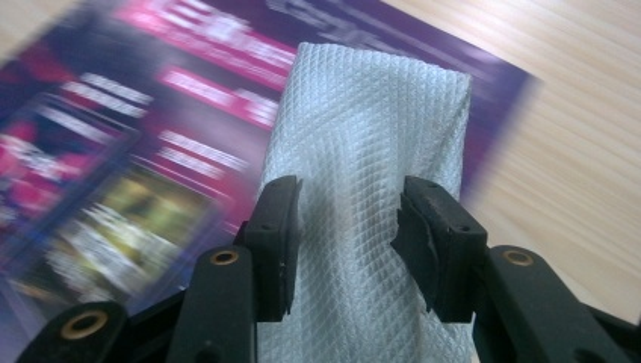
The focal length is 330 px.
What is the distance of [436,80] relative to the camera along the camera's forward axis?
0.103m

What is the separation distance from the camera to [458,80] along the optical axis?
10.4 cm

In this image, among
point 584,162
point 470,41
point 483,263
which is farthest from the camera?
point 470,41

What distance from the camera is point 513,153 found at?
0.137m

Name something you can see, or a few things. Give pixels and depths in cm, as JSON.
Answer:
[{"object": "folded white waffle-textured cloth", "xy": [369, 152], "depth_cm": 9.9}]

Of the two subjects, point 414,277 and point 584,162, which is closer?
point 414,277

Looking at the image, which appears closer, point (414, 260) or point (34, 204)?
point (414, 260)

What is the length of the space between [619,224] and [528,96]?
0.063 metres

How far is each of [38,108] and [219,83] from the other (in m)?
0.071

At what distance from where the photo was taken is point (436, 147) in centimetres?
10.1

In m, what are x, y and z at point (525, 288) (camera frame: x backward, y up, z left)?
(-0.057, -0.019, -0.036)

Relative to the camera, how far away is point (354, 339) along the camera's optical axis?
8.4 cm

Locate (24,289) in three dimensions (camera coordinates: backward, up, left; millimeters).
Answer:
(-104, -35, 94)

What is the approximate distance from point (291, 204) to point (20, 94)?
13.1 centimetres

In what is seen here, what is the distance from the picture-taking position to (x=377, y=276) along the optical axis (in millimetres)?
89

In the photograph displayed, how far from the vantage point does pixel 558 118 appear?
0.144m

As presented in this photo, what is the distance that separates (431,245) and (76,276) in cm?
11.1

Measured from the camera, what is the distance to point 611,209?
12.8 centimetres
